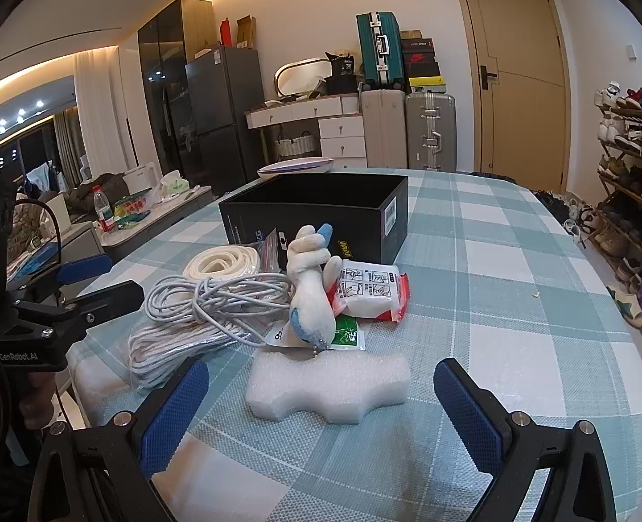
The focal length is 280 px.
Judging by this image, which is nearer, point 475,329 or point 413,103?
point 475,329

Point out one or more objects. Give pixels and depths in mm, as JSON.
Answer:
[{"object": "green packet", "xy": [347, 335], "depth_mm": 187}, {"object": "white-and-red packet", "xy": [371, 295], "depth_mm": 190}, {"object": "white foam block", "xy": [331, 386], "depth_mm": 134}, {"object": "white plush toy", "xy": [311, 301], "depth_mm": 166}]

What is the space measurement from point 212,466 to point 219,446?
14 millimetres

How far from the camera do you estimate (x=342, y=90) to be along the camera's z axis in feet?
5.763

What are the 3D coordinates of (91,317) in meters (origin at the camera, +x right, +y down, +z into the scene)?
(-0.127, 0.028, 0.109)

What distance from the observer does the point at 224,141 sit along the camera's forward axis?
2219 mm

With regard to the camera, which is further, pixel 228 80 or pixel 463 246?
pixel 228 80

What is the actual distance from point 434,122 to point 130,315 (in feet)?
6.262

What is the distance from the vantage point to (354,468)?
10.8cm

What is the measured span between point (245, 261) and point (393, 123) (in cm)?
182.8

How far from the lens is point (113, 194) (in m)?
1.499

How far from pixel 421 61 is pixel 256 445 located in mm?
2187

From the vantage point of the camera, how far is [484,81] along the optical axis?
1577 millimetres

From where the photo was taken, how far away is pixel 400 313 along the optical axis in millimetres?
187

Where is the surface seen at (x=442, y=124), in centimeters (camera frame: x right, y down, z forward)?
(80.2, -92.8, 154.3)

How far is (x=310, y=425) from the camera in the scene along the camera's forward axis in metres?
0.134

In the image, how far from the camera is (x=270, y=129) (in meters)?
2.292
